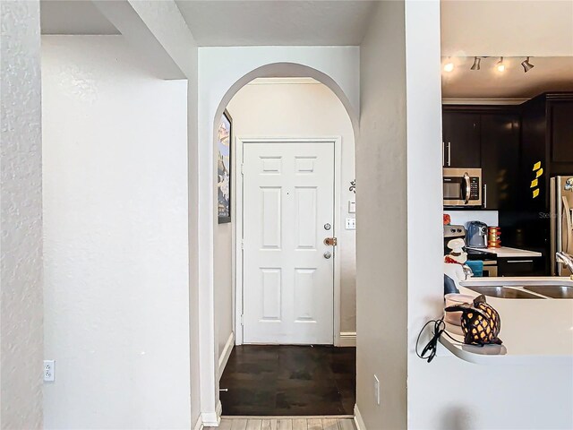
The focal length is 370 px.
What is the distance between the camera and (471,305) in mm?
1195

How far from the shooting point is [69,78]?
2014 millimetres

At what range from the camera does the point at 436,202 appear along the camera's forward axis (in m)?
1.34

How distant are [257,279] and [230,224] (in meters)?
0.62

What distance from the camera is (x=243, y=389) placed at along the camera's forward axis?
9.11ft

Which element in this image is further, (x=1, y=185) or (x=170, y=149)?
(x=170, y=149)

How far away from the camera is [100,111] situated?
2018 millimetres

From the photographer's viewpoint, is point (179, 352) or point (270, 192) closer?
point (179, 352)

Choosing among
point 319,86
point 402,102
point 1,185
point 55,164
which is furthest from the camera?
point 319,86

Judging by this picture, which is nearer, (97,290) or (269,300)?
(97,290)

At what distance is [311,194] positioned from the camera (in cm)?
365

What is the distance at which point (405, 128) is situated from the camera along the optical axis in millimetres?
1353

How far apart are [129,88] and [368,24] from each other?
51.3 inches

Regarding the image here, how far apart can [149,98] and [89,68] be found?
0.37 meters

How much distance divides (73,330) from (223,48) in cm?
182

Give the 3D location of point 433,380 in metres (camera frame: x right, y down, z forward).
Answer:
(0.54, 0.61, 1.38)

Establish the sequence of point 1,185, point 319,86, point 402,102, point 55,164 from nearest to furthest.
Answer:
point 1,185 → point 402,102 → point 55,164 → point 319,86

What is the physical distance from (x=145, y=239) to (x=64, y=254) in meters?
0.44

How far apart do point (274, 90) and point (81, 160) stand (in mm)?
2076

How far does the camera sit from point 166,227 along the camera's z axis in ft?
6.65

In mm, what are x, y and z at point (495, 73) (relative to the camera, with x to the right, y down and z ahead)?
(1680, -1140, 3012)

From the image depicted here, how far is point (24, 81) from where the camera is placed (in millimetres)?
710

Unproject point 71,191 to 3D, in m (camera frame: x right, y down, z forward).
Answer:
(-1.16, -0.13, 2.03)
